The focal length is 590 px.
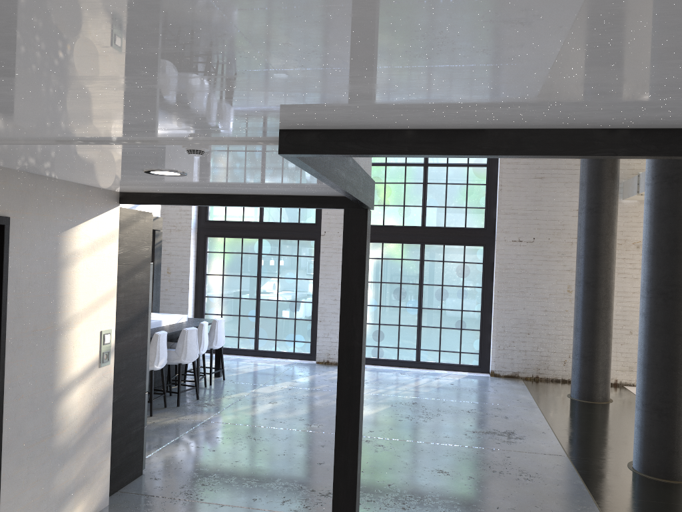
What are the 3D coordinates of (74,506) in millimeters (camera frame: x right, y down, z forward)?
(-1769, 1598, 3917)

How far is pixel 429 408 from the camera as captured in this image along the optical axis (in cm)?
759

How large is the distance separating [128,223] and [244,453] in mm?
2438

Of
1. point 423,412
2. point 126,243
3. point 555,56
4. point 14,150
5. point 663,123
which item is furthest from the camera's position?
point 423,412

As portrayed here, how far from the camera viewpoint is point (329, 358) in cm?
1049

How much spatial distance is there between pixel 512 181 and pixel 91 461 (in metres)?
7.90

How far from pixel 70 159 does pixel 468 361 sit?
8590 mm

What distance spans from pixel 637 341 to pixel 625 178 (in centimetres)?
263

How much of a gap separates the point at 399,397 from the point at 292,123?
674cm

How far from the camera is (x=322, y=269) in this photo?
34.5 feet

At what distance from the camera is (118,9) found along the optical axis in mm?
1055

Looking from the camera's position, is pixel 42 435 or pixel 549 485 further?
pixel 549 485

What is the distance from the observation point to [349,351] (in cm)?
384

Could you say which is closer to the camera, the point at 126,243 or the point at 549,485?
the point at 126,243

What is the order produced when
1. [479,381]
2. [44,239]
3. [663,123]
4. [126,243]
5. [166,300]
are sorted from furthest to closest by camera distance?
[166,300] → [479,381] → [126,243] → [44,239] → [663,123]

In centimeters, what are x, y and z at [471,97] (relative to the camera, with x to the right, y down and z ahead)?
(33, -43, 152)

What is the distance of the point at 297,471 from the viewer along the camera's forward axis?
16.9 feet

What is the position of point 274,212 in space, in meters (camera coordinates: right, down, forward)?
(-1.25, -0.98, 11.01)

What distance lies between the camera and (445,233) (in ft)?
34.0

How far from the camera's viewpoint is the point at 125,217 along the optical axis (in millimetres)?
4523

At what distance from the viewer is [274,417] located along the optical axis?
688 cm

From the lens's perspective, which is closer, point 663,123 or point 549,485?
point 663,123

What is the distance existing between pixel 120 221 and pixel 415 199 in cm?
681
